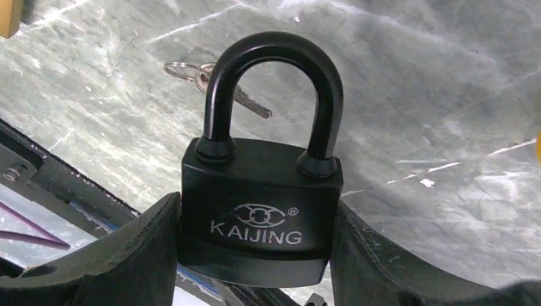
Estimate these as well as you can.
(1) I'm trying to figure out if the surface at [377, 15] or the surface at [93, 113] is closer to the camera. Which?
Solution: the surface at [377, 15]
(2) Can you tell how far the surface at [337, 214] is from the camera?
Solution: about 12.3 centimetres
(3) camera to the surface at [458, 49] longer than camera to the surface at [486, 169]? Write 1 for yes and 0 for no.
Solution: 0
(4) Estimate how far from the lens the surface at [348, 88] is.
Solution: about 17.0 centimetres
